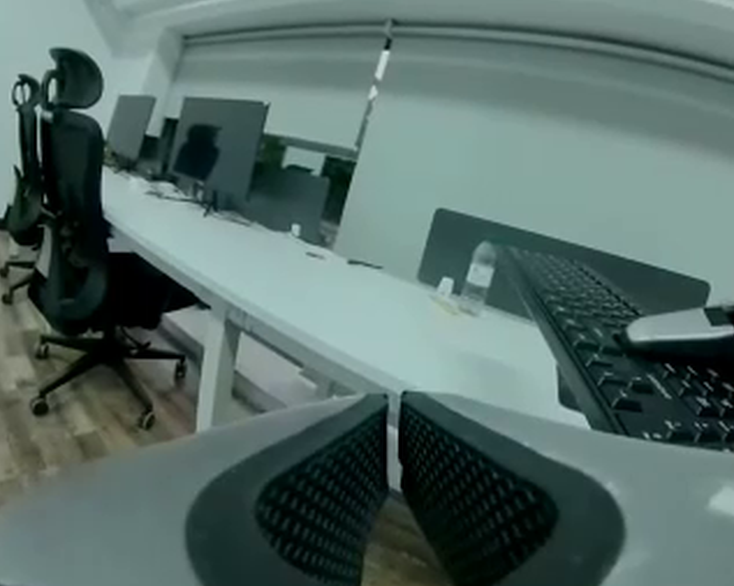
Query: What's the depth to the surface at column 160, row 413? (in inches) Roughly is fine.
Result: I'd say 51 in.
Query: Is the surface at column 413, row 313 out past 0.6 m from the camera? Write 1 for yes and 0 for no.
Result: 1
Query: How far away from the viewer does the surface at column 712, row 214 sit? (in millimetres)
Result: It's roughly 819 mm from the lens.
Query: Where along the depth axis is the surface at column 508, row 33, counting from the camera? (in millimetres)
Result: It's about 1034 mm away.
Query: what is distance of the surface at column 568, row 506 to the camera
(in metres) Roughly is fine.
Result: Looks like 0.06 m.
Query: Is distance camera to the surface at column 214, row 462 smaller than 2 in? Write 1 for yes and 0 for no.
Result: 0
